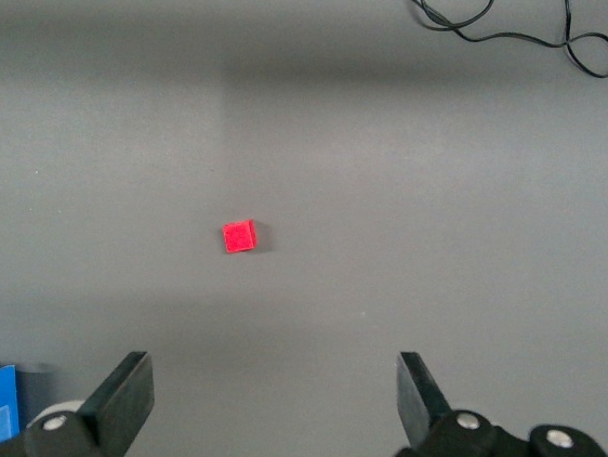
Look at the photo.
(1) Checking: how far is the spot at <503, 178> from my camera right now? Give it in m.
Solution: 0.564
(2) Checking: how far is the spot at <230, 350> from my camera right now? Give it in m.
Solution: 0.602
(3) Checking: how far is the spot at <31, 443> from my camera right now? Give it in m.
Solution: 0.098
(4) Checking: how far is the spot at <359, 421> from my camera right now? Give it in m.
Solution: 0.608
